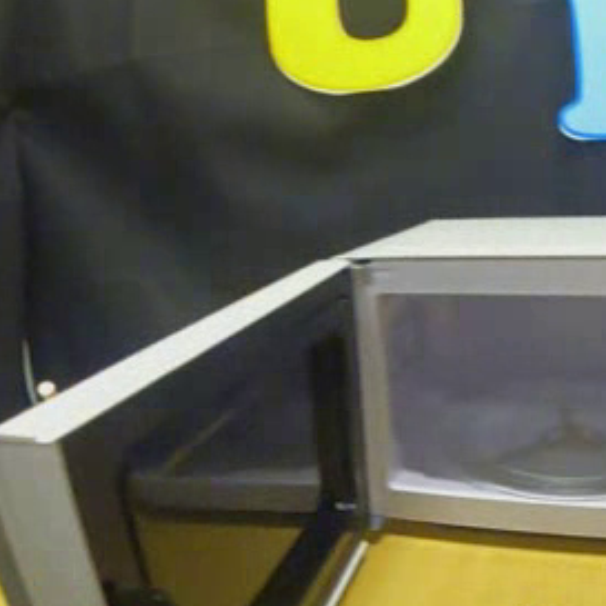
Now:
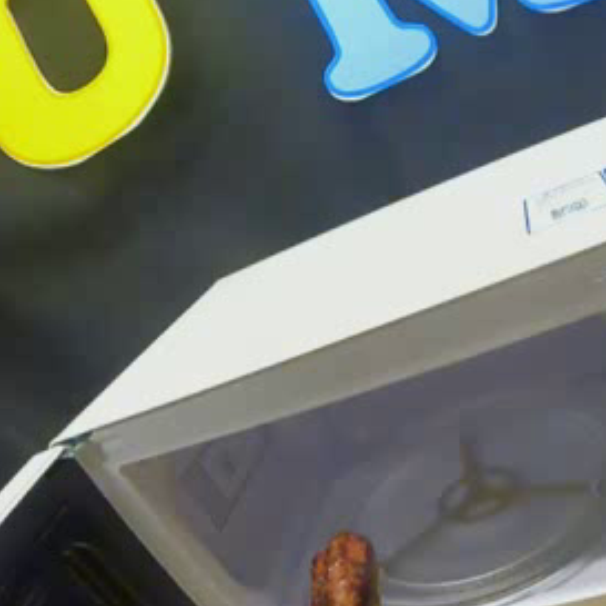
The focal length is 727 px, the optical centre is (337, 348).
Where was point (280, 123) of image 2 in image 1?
[510, 131]
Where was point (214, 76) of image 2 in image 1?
[475, 75]
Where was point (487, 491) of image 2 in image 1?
[578, 437]
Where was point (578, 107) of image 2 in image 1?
out of view
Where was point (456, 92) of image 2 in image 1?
out of view
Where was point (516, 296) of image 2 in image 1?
out of view
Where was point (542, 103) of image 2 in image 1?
out of view
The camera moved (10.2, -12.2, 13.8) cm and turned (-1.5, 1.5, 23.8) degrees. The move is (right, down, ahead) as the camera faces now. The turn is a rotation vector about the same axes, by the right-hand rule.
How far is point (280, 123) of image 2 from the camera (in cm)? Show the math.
Same point in image 1: (510, 131)
Lens distortion: too large to triangulate
Depth by eye ≈ 67.4 cm
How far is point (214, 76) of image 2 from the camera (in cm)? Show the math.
Same point in image 1: (475, 75)
Lens distortion: too large to triangulate
Depth by eye ≈ 66.8 cm
